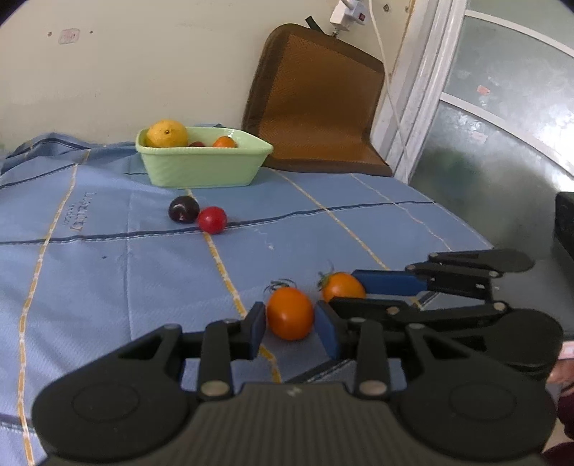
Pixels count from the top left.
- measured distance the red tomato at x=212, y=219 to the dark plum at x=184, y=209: 3 centimeters
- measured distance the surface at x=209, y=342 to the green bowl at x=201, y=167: 24 centimeters
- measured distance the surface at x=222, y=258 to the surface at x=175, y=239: 5 centimeters
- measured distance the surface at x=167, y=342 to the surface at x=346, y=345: 7 centimeters
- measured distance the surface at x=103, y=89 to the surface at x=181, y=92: 14 centimeters
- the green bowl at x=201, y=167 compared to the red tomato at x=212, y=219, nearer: The red tomato
